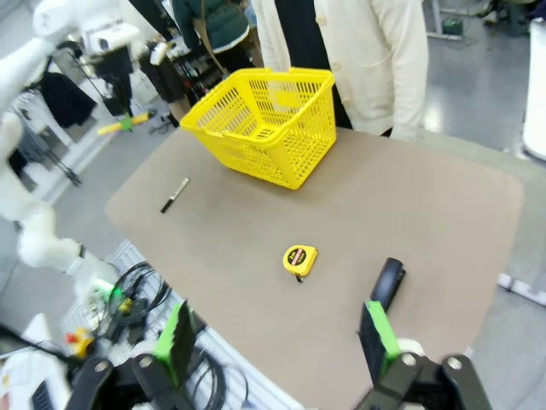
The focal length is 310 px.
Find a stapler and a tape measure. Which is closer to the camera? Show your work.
Stapler: pixel (388, 282), depth ≈ 45.3 cm
Tape measure: pixel (299, 258), depth ≈ 58.5 cm
Depths: 45.3 < 58.5
Closer: stapler
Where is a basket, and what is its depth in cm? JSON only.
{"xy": [264, 120], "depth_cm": 89.2}
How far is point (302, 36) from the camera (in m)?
0.661
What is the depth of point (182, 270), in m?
0.795
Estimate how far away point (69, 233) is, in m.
2.945
